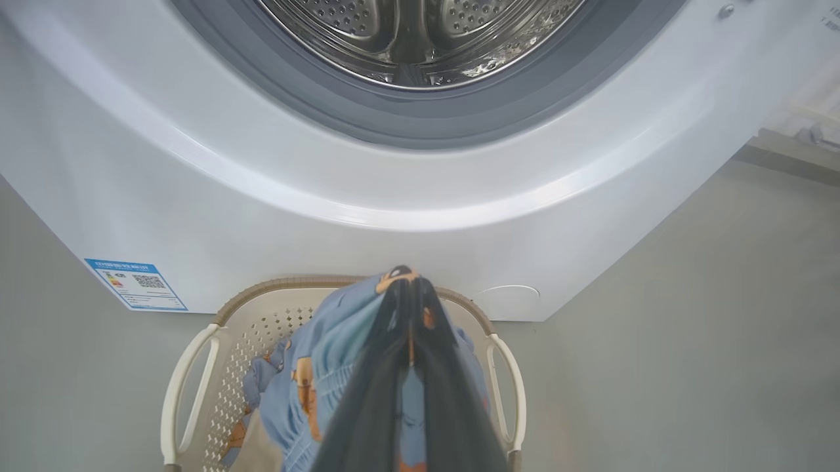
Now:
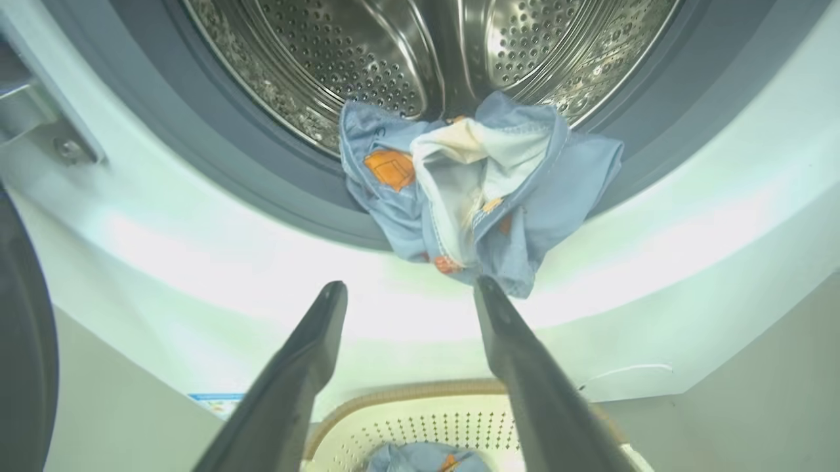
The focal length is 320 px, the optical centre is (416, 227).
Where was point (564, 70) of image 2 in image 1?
[508, 33]
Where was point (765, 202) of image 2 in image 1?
[621, 152]
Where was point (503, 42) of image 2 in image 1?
out of view
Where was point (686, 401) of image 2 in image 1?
[543, 325]
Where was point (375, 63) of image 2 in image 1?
out of view
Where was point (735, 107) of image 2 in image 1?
[614, 68]
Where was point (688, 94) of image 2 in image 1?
[586, 51]
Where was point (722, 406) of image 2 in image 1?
[567, 331]
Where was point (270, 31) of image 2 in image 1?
out of view
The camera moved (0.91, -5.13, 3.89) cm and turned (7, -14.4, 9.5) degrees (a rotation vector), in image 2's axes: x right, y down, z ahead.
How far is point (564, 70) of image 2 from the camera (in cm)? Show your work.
In image 1: (508, 33)
Lens distortion: small
With the camera's turn undone = (508, 33) rotated by (-7, 14.4, -9.5) degrees = (561, 49)
Parallax in y = 49 - 70 = -21 px
Pixels from centre = 49 - 227 = -178 px
Depth = (focal length × move down - pixels from centre × move ahead) / parallax = (320 × (-5.13) - (-178) × 3.89) / (-21) = (-1641.6 - (-692.42)) / (-21) = -949.18 / (-21) = 45.2 cm
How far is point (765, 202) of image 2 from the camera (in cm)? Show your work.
In image 1: (621, 152)
Lens distortion: too large to triangulate
Estimated depth ≈ 18.3 cm
